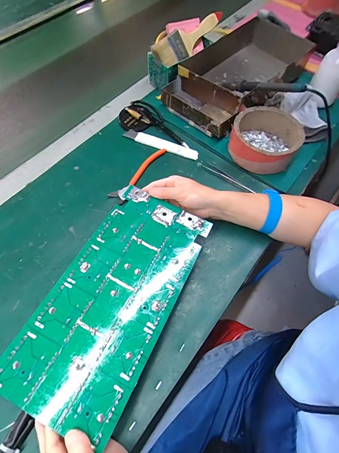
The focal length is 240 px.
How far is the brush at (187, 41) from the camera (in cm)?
52.8
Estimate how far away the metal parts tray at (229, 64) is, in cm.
54.8
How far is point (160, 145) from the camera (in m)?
0.475
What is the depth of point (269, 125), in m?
0.432
